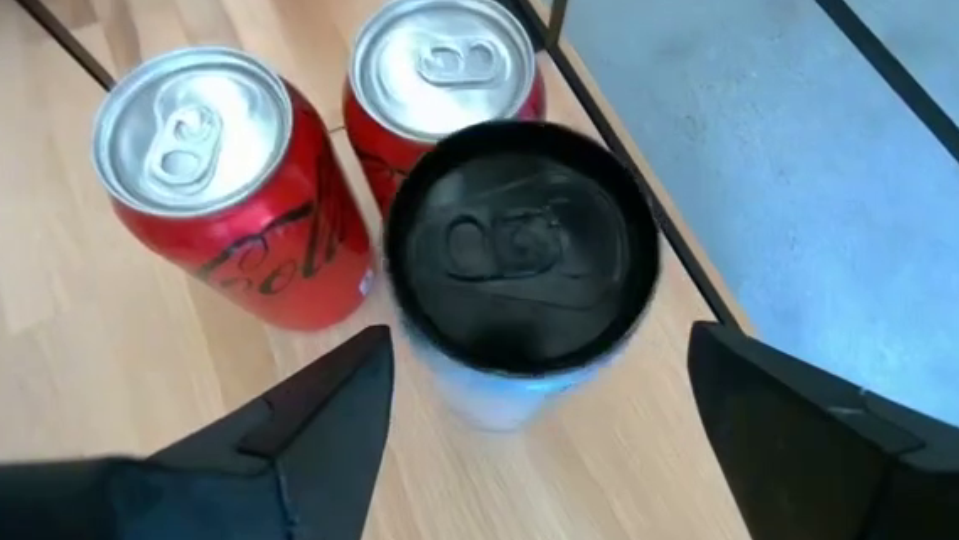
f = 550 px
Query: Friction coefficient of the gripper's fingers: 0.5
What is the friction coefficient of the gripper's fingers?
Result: The friction coefficient of the gripper's fingers is 0.5.
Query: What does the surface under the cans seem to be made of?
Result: Light wood.
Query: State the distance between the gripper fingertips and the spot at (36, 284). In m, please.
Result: 0.325 metres
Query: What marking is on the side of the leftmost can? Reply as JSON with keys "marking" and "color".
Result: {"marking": "script lettering", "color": "black"}
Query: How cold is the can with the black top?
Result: Can't tell from the photo.
